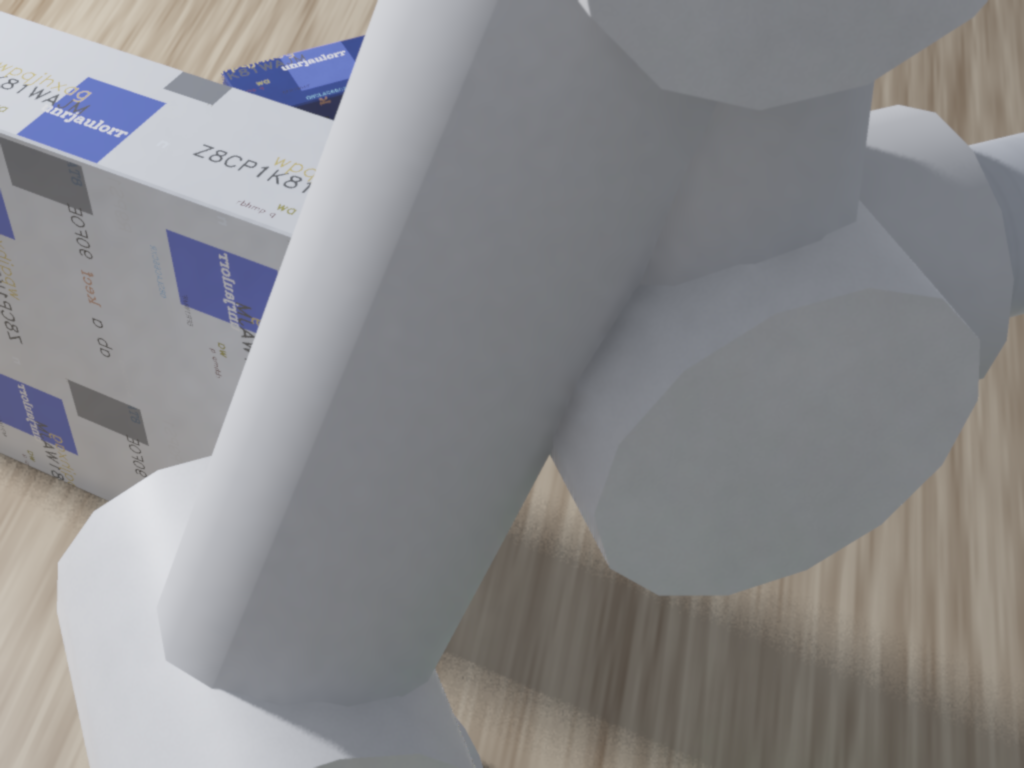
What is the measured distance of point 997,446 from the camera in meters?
0.659

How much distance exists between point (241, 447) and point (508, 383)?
7.5 centimetres

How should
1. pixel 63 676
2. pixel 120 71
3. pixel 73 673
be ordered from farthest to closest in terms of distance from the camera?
1. pixel 63 676
2. pixel 120 71
3. pixel 73 673

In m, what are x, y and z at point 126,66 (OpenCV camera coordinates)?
(-0.132, -0.109, 0.527)

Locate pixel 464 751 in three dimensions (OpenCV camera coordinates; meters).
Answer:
(-0.013, 0.099, 0.415)

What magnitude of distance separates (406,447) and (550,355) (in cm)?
3.9

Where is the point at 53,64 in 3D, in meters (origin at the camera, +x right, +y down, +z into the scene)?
(-0.158, -0.110, 0.527)

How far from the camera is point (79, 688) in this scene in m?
0.442

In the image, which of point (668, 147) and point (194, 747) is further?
point (194, 747)

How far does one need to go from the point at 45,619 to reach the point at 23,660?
0.76 inches

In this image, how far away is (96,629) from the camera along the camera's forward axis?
0.433 metres

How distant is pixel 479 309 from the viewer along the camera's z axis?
32.0 cm

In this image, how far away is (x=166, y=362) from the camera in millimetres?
544

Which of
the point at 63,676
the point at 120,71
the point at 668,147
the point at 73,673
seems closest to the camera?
the point at 668,147

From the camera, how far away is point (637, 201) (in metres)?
0.312

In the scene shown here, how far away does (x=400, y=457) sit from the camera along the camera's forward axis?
344 mm

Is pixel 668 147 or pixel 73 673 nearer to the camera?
pixel 668 147

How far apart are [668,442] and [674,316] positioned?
0.094 feet

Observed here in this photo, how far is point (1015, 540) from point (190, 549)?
0.366m

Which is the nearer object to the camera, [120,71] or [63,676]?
[120,71]

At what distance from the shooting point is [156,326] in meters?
0.532

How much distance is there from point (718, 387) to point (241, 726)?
0.152 m

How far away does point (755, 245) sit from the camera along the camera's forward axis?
0.333 meters
